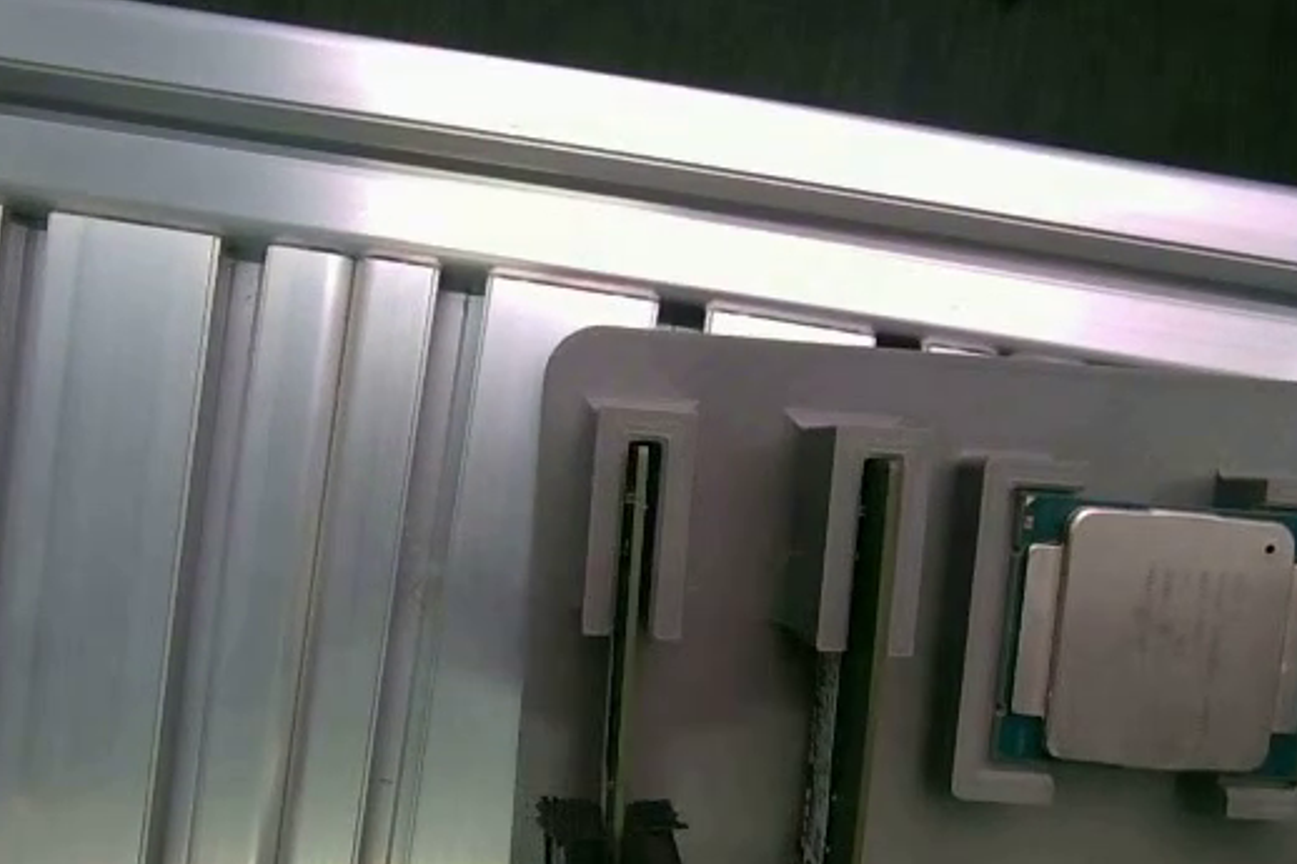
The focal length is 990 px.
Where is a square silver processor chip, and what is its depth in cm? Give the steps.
Pixel: (1173, 597)
Edges: (1155, 767), (1183, 513)
Size in the image = sqrt((1183 - 1155)**2 + (767 - 513)**2) = 256 px
Physical size ~ 4.3 cm
Depth = focal length * physical size / size in the image = 990 * 4.3 / 256 = 16.6 cm
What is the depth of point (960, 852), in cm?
17.7
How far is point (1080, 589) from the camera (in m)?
0.16
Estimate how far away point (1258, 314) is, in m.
0.18
